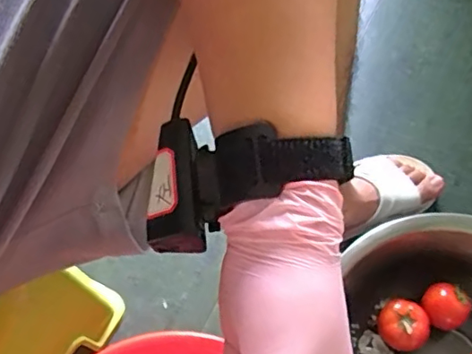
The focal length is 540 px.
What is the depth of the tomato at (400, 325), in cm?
74.4
